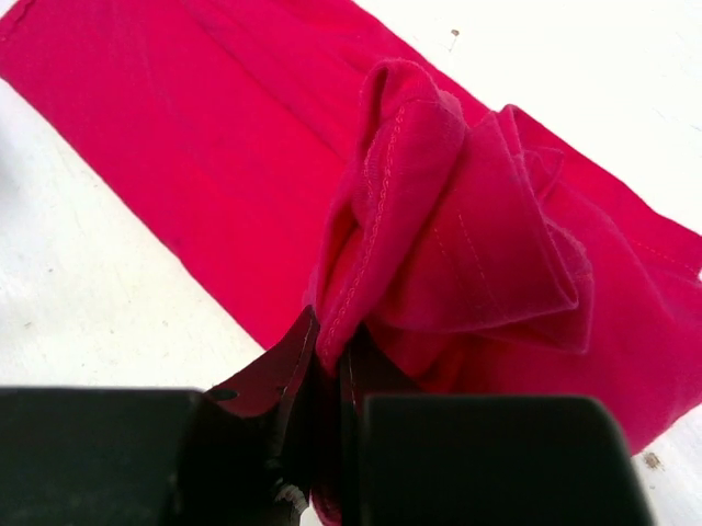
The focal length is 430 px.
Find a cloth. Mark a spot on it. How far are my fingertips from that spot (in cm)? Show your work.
Where the fingertips would meet: at (333, 317), depth ≈ 14.9 cm
Cloth: at (502, 267), depth ≈ 10.6 cm
Forward = object depth - fingertip depth = 10.6 - 14.9 = -4.3 cm
Right of the fingertips ≈ 4.4 cm
Down from the fingertips ≈ -1.7 cm
Straight-line distance = √(forward² + right² + down²) = √((-4.3)² + 4.4² + (-1.7)²) = 6.4 cm
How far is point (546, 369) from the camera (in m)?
0.151
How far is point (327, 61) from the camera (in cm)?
20.9
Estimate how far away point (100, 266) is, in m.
0.277
